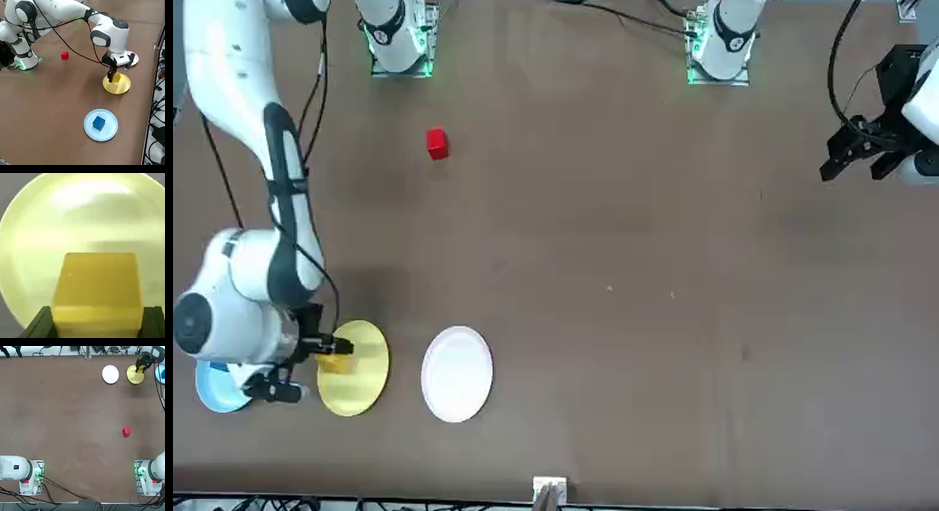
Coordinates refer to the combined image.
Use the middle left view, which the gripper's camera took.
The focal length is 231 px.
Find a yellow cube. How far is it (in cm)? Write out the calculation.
Position in the image: (97, 289)
Opposite edges: (51, 305), (142, 305)
Size in pixels = 142 - 51 = 91 px
True size ≈ 4.6 cm
Depth = focal length · true size / size in pixels = 231 · 4.6 / 91 = 11.7 cm
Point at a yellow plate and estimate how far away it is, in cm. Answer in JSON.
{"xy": [97, 205], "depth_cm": 21.2}
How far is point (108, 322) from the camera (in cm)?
11.5
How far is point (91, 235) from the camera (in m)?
0.218
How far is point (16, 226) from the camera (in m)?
0.213
